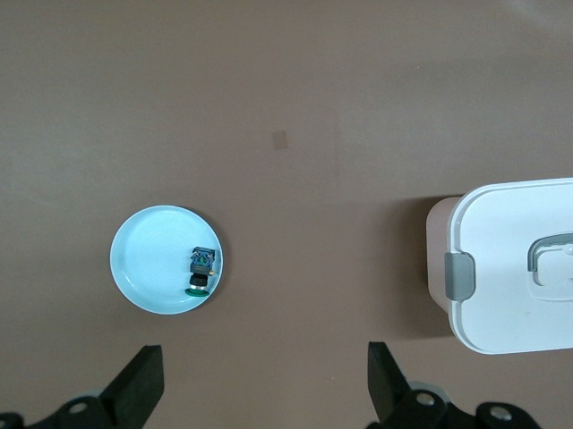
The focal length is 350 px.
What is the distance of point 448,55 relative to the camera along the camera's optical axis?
22.99 inches

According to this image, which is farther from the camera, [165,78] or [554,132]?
[554,132]

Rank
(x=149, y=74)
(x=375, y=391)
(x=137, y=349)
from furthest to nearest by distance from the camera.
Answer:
(x=137, y=349), (x=149, y=74), (x=375, y=391)

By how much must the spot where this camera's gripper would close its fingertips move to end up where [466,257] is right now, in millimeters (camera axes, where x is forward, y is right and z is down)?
(293, 244, -10)

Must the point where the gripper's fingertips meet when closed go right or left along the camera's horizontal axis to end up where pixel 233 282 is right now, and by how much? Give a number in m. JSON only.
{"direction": "left", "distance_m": 0.087}

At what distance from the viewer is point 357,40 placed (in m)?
0.57

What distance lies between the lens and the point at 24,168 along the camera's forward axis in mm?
569

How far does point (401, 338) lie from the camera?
0.62 m

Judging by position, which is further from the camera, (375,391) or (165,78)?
(165,78)

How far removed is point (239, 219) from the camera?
593 millimetres

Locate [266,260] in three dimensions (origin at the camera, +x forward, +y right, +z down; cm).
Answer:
(60.1, -4.0, 7.3)

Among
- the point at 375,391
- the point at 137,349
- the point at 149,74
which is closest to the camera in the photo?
the point at 375,391

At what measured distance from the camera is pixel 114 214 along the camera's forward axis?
22.92 inches

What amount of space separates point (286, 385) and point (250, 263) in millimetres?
234

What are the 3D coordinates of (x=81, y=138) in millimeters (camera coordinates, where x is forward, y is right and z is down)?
(569, -344, -131)

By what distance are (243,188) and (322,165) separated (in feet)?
0.46

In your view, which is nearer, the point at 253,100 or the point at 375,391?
the point at 375,391

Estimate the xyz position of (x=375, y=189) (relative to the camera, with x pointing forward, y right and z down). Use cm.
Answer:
(59.9, 14.9, -4.9)

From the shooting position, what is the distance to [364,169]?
59.5cm

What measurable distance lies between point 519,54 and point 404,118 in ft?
0.75

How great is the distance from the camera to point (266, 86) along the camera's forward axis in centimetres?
57.5

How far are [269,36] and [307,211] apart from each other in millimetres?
297

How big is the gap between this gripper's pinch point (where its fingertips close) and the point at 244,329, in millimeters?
470

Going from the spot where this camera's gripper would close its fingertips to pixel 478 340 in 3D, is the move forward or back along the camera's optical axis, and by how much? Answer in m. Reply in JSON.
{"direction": "forward", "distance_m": 0.306}

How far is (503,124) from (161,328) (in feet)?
2.28

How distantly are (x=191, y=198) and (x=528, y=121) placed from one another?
1.967 ft

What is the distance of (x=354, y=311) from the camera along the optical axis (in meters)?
0.62
